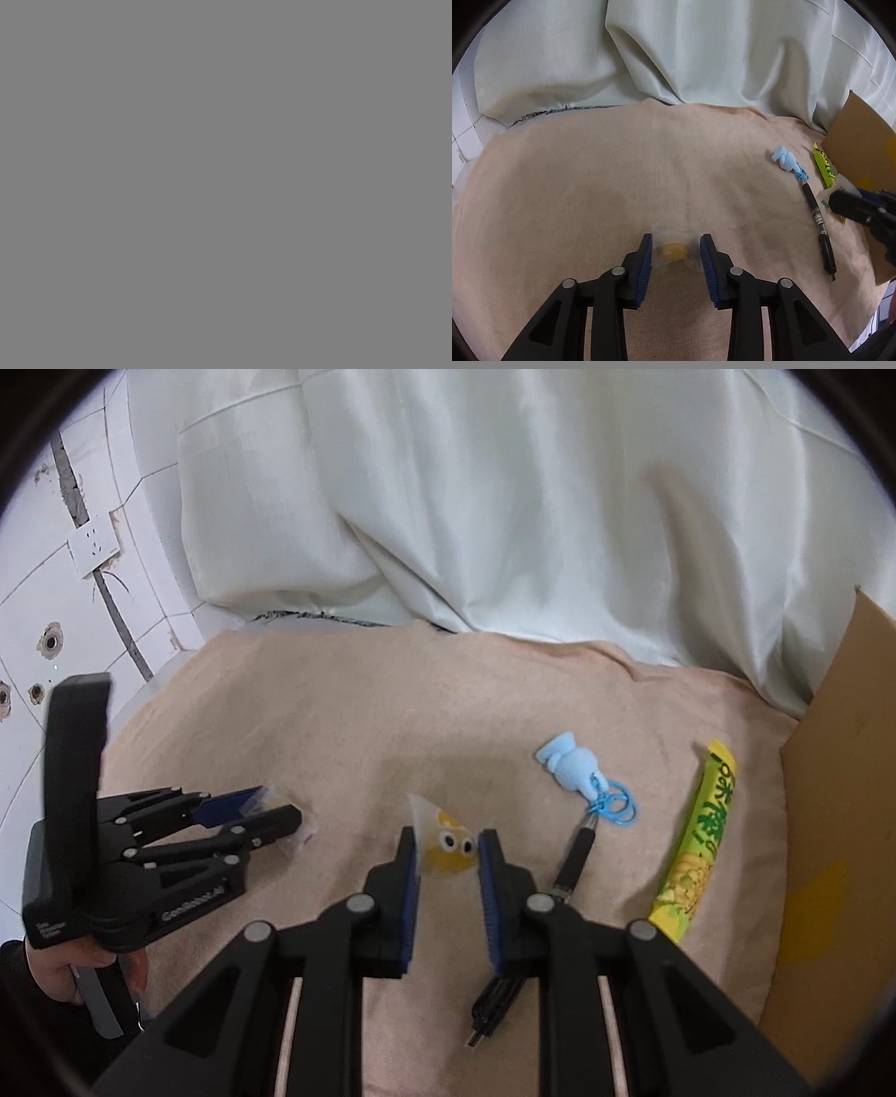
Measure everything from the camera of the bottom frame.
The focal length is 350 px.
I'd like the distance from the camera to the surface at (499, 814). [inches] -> 7.9 inches.
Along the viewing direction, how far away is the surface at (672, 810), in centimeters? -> 18.1 centimeters.
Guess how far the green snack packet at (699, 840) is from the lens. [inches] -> 5.7 inches.
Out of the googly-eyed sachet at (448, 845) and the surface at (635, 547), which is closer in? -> The googly-eyed sachet at (448, 845).
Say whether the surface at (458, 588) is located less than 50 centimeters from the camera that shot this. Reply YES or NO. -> YES.
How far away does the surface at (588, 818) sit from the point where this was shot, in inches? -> 7.4 inches.
